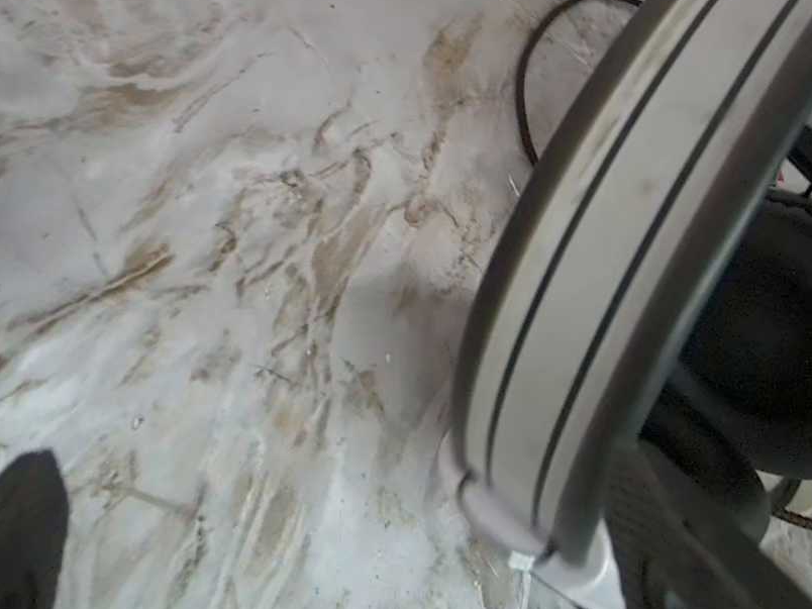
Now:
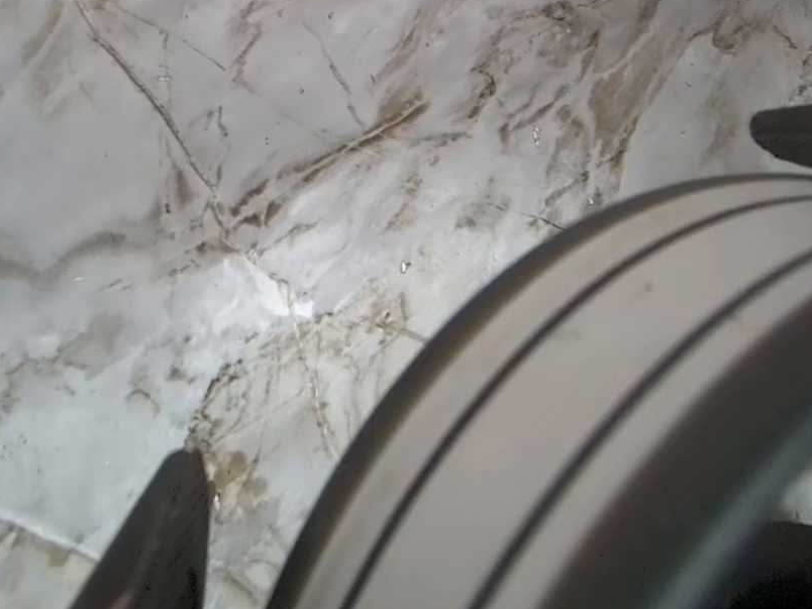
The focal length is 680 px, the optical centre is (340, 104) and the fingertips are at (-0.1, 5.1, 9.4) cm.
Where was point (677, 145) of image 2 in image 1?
[375, 303]
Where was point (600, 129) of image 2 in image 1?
[319, 286]
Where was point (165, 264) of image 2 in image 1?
out of view
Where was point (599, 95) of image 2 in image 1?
[320, 256]
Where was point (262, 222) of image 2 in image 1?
out of view
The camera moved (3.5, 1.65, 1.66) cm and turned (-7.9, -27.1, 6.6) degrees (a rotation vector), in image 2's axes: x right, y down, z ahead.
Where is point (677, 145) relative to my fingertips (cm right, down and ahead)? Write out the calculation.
Same point in image 1: (375, 303)
Lens distortion: small
With the camera's turn undone = (375, 303) rotated by (7.9, 27.1, -6.6) degrees = (748, 200)
Parallax in x = 748 - 677 = 71 px
Pixels from centre = 748 - 340 = 408 px
Depth = (focal length × move right - pixels from centre × move ahead) / parallax = (680 × 3.5 - 408 × 1.66) / 71 = (2380 - 677.28) / 71 = 1702.72 / 71 = 24.0 cm
Right of the camera = (x - centre x) × depth / focal length = (677 - 340) × 24.0 / 680 = 11.9 cm
Down from the camera = (y - centre y) × depth / focal length = (145 - 104) × 24.0 / 680 = 1.4 cm
From the fingertips = (right, down, depth) - fingertips = (11.9, 1.4, 24.0) - (-0.1, 5.1, 9.4) = (12.0, -3.7, 14.6) cm
Would closing now pinch that exact spot? no
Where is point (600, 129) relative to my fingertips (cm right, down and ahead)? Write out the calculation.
Same point in image 1: (319, 286)
Lens distortion: small
With the camera's turn undone = (319, 286) rotated by (7.9, 27.1, -6.6) degrees = (676, 183)
Parallax in x = 676 - 600 = 76 px
Pixels from centre = 676 - 340 = 336 px
Depth = (focal length × move right - pixels from centre × move ahead) / parallax = (680 × 3.5 - 336 × 1.66) / 76 = (2380 - 557.76) / 76 = 1822.24 / 76 = 24.0 cm
Right of the camera = (x - centre x) × depth / focal length = (600 - 340) × 24.0 / 680 = 9.2 cm
Down from the camera = (y - centre y) × depth / focal length = (129 - 104) × 24.0 / 680 = 0.9 cm
From the fingertips = (right, down, depth) - fingertips = (9.2, 0.9, 24.0) - (-0.1, 5.1, 9.4) = (9.3, -4.2, 14.6) cm
Would closing now pinch that exact spot? no
